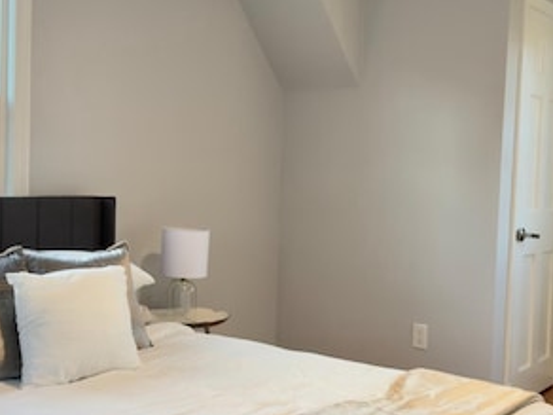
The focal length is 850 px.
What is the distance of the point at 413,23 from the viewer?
440 centimetres

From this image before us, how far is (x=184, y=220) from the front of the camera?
424 centimetres

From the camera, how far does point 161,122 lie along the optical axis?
13.3 feet

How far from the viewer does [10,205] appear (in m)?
3.26

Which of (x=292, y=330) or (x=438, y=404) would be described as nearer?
(x=438, y=404)

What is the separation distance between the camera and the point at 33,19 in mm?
3442

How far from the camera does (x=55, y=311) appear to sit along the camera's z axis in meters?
2.61

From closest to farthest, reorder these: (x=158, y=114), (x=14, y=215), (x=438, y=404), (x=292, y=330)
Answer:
(x=438, y=404) < (x=14, y=215) < (x=158, y=114) < (x=292, y=330)

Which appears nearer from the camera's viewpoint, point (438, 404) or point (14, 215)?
point (438, 404)

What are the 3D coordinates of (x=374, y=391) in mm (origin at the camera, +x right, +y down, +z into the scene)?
(298, 559, 2568)

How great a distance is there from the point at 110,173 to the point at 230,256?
3.21ft

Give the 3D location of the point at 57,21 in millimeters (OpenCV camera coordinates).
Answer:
(-898, -764, 3546)

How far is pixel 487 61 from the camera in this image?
4.15m

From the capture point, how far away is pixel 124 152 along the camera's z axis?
388cm

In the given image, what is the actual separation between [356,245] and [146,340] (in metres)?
1.87

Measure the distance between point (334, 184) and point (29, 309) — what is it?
240 cm

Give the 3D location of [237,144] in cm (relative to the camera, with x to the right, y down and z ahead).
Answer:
(-20, -33, 455)

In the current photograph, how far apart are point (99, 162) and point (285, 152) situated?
140 centimetres

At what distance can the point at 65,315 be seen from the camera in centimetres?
261

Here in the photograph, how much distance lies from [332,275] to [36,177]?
185 cm

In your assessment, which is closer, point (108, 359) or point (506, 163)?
point (108, 359)

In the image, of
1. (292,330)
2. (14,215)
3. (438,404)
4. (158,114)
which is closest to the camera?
(438,404)

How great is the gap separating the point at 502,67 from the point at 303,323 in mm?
1801
